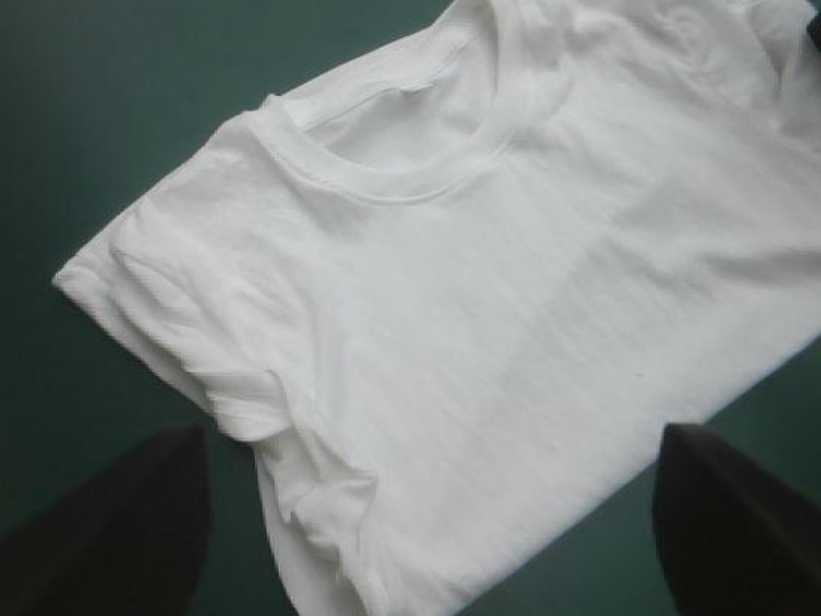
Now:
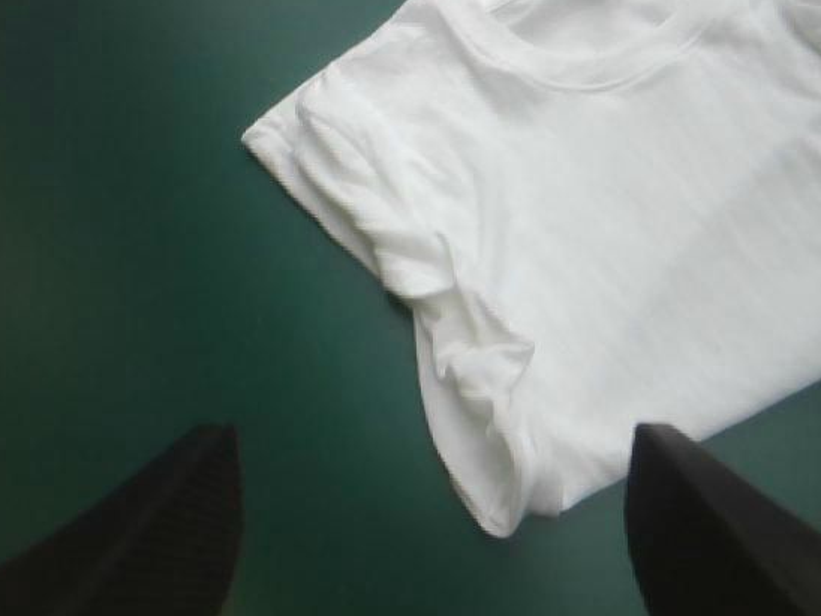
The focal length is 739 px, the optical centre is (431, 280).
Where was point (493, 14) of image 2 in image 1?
[309, 133]
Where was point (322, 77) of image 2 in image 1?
[135, 211]
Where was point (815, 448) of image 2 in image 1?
[649, 536]
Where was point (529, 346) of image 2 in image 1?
[372, 480]
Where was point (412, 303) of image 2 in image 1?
[251, 444]
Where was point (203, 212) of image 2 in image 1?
[11, 367]
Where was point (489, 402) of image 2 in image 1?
[335, 547]
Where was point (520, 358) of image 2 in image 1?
[364, 494]
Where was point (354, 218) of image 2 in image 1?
[181, 361]
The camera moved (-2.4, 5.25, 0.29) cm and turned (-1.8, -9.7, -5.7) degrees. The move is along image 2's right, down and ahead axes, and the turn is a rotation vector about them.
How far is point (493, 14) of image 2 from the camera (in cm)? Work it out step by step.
In image 1: (309, 133)
Lens distortion: small
Corrected for the turn = (309, 133) rotated by (1.8, 9.7, 5.7) degrees = (451, 105)
Parallax in y = 105 − 14 = 91 px
Pixels from centre = 105 − 280 = -175 px
Depth = (focal length × move down − pixels from centre × move ahead) ÷ parallax = (739 × 5.25 − (-175) × 0.29) ÷ 91 = (3879.75 − (-50.75)) ÷ 91 = 3930.5 ÷ 91 = 43.2 cm
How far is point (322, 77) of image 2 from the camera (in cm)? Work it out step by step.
In image 1: (135, 211)
Lens distortion: small
Corrected for the turn = (135, 211) rotated by (1.8, 9.7, 5.7) degrees = (280, 170)
Parallax in y = 170 − 77 = 93 px
Pixels from centre = 170 − 280 = -110 px
Depth = (focal length × move down − pixels from centre × move ahead) ÷ parallax = (739 × 5.25 − (-110) × 0.29) ÷ 93 = (3879.75 − (-31.9)) ÷ 93 = 3911.65 ÷ 93 = 42.1 cm
